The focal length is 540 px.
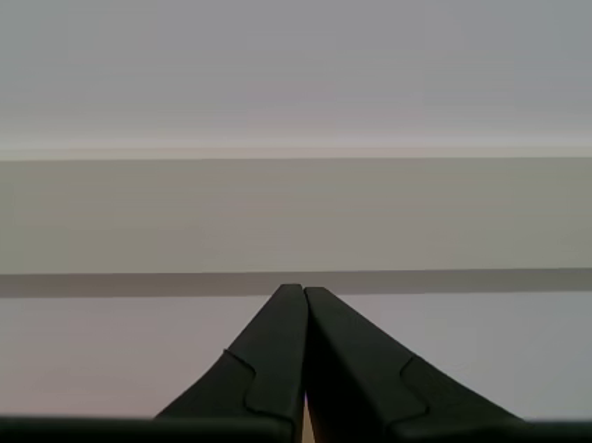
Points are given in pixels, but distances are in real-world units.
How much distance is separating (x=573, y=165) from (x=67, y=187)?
367 mm

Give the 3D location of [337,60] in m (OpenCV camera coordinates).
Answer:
(0.029, -0.113, 0.380)

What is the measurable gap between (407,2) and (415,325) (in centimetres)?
26.2

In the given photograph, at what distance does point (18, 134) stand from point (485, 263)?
36.5cm

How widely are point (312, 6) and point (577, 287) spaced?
320 millimetres

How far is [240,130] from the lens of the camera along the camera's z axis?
1.287 ft

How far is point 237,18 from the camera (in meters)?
0.37

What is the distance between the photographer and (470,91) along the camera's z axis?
394mm

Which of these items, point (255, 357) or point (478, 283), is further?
point (478, 283)

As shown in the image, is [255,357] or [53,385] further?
[53,385]

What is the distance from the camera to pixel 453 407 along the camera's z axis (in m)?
0.06

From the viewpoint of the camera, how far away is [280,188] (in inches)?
15.42

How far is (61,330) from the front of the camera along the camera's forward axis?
497mm

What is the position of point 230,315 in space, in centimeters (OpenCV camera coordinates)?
(-5.5, 7.8, 44.7)

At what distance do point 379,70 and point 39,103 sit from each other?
0.806 feet

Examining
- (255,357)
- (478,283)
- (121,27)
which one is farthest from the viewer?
(478,283)

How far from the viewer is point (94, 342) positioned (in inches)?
19.80

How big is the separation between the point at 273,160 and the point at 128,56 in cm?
12.6

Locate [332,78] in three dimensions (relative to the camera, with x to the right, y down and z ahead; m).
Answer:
(0.025, -0.102, 0.384)

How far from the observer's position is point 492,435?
0.04 m

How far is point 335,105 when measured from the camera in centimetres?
39.1

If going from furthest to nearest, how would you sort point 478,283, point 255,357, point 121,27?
1. point 478,283
2. point 121,27
3. point 255,357

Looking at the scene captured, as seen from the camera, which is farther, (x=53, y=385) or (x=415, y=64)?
(x=53, y=385)
